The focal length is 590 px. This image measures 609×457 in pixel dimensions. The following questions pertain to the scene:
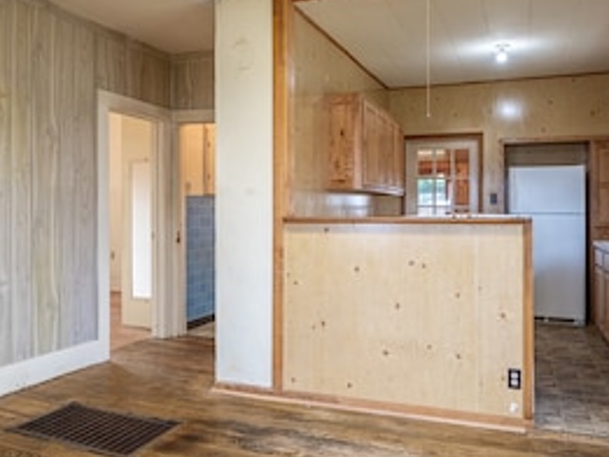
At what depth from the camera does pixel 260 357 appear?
3998 mm

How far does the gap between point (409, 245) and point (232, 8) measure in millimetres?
2007

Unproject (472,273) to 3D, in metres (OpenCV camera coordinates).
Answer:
(0.98, 0.27, 3.56)

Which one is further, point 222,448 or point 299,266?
point 299,266

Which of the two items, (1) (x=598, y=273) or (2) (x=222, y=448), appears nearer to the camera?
(2) (x=222, y=448)

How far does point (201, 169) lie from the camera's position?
6.62 m

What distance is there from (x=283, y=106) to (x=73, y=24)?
1.82 m

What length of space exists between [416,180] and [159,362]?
3.98m

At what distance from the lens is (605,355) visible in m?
5.12

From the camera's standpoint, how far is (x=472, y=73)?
21.5 feet

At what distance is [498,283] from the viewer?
3.51 metres

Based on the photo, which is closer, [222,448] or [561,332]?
[222,448]

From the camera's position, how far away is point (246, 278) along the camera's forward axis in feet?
13.3

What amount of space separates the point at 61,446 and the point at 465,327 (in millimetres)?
2337

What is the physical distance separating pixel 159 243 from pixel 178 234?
0.67 ft

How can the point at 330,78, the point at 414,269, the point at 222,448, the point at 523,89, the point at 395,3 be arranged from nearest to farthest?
the point at 222,448 < the point at 414,269 < the point at 395,3 < the point at 330,78 < the point at 523,89

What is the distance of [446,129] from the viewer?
7.05 meters

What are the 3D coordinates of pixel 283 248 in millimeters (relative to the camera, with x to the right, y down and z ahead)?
(-153, 131, 3954)

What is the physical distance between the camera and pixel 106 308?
4801 millimetres

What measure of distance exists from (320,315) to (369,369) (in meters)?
0.45

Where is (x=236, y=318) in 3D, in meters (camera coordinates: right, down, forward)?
(-0.48, 0.61, 4.06)

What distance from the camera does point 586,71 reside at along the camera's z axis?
21.1 ft

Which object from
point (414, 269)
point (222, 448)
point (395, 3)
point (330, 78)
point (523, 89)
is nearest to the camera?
point (222, 448)
